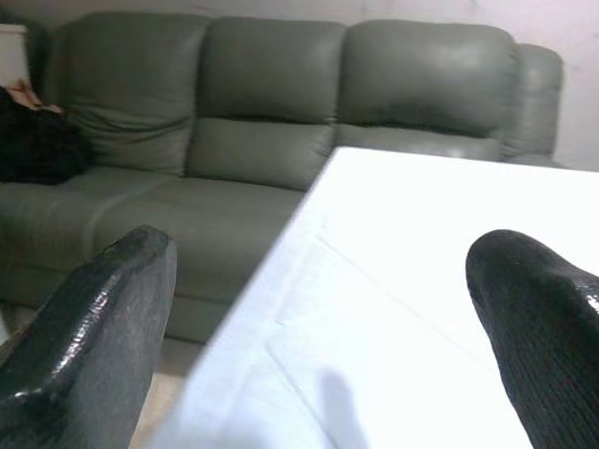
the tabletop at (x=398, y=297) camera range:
12.6 inches
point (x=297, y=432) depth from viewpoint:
8.0 inches
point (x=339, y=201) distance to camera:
20.1 inches
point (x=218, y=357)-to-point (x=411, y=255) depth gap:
5.4 inches
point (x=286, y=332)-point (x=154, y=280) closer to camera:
point (x=154, y=280)
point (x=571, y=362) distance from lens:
2.7 inches
